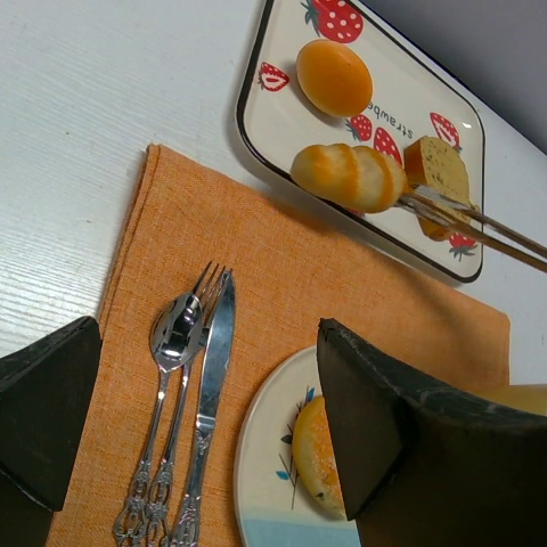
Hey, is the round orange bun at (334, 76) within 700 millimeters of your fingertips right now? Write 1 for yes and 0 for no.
1

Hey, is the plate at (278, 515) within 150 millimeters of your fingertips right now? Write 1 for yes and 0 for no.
0

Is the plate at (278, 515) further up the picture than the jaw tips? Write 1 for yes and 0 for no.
0

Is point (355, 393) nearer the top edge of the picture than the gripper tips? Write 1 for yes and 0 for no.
0

